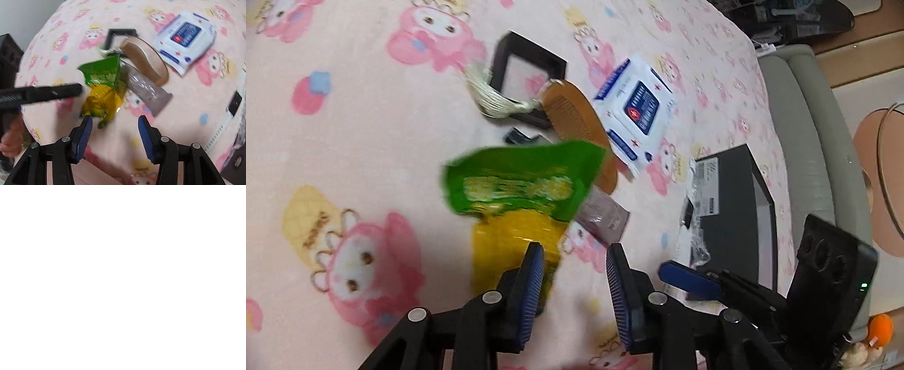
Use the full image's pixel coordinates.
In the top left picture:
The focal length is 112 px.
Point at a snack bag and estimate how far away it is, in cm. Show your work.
Pixel: (103, 91)
Edge pixels: (101, 60), (104, 126)
Apparent size = sqrt((104 - 101)**2 + (126 - 60)**2) = 66 px
Real size ~ 12.1 cm
Distance from the camera = focal length * real size / apparent size = 112 * 12.1 / 66 = 20.5 cm
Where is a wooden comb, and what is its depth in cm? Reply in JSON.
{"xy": [145, 58], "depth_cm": 19.8}
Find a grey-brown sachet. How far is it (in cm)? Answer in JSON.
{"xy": [145, 89], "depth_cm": 18.0}
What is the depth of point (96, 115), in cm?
20.0
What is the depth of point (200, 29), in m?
0.157
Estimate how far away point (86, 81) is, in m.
0.224
